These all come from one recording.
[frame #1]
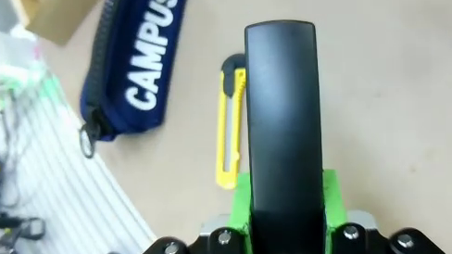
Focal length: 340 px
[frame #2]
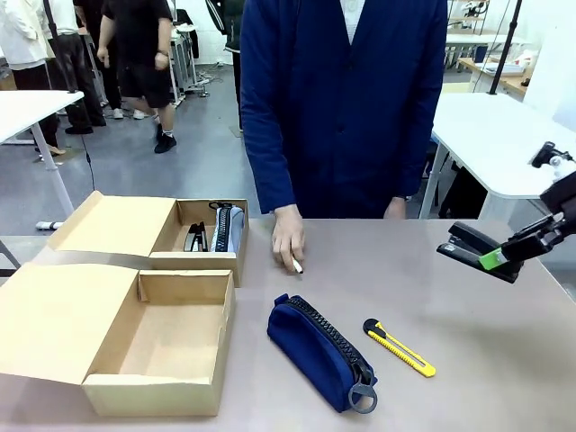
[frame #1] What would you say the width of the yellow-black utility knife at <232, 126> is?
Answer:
Around 26 mm across.
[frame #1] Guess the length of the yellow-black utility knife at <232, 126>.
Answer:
It's 146 mm long.
